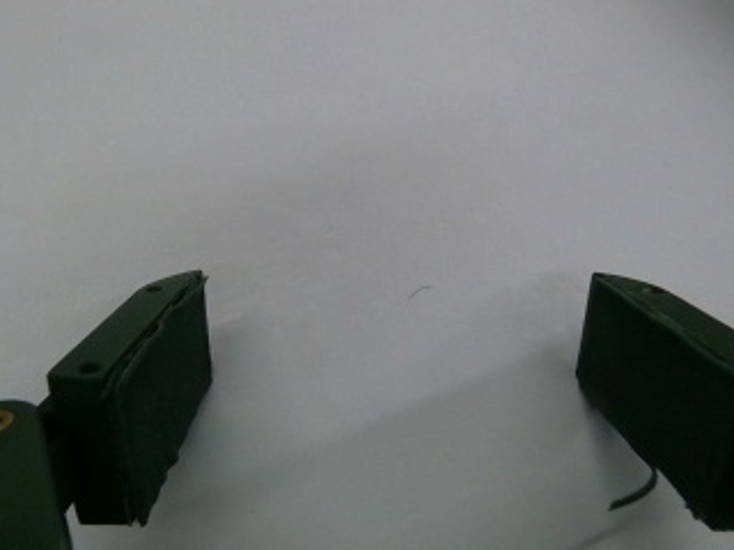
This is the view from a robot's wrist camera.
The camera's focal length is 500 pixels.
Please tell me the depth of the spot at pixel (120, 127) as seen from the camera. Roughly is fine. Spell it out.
five inches
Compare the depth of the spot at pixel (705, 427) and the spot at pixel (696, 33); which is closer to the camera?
the spot at pixel (705, 427)
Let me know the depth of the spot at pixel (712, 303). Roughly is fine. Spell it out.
four inches
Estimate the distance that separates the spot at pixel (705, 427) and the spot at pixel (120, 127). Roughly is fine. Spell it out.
six inches
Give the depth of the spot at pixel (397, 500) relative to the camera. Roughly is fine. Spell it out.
four inches
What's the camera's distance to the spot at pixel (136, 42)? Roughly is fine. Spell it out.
six inches
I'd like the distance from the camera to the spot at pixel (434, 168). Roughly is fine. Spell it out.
five inches
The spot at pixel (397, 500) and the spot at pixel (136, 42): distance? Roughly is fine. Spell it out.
six inches
